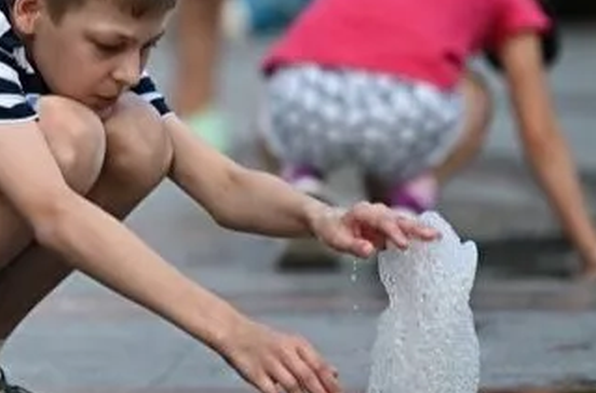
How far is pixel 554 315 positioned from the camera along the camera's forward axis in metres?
13.9

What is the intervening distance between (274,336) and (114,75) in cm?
100

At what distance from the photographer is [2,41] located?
10.2 m

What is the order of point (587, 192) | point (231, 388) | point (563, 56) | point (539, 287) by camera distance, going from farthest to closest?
point (563, 56) > point (587, 192) > point (539, 287) > point (231, 388)

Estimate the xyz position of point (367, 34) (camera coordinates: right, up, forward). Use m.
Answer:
(0.17, 0.40, 15.92)

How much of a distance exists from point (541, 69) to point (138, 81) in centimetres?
507

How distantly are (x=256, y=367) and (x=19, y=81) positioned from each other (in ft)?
3.78

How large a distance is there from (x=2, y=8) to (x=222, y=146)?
36.2ft

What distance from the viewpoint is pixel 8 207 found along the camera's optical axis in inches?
399

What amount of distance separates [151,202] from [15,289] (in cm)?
867

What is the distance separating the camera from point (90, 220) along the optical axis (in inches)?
386

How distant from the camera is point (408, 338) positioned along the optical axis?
32.6 ft

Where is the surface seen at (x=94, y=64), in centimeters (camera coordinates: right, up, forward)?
(-32, 21, 1013)

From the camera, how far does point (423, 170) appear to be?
16.5m

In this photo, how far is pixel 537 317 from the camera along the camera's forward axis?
1388cm

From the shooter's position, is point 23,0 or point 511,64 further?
point 511,64

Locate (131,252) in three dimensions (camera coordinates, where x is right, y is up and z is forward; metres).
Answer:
(-0.25, -0.08, 9.70)

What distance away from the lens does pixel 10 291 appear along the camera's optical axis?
1080cm

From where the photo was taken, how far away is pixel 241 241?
679 inches

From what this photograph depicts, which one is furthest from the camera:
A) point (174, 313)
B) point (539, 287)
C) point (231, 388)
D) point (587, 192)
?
point (587, 192)

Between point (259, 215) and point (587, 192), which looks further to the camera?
point (587, 192)

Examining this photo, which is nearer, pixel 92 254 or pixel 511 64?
pixel 92 254

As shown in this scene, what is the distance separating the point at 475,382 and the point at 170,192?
10.1 metres
